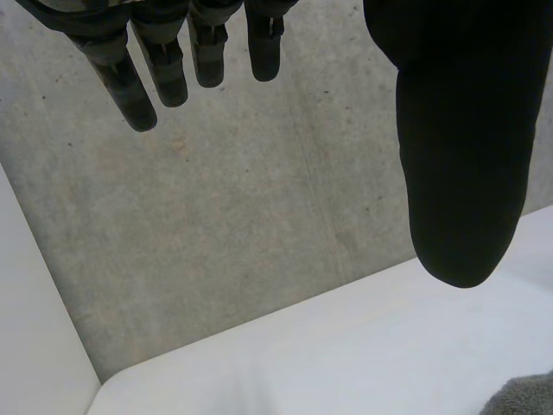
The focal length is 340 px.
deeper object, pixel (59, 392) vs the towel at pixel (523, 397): pixel (59, 392)
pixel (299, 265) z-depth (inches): 29.9
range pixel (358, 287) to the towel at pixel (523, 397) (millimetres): 389
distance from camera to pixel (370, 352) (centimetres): 52.7
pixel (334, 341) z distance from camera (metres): 0.581
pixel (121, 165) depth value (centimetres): 66.3
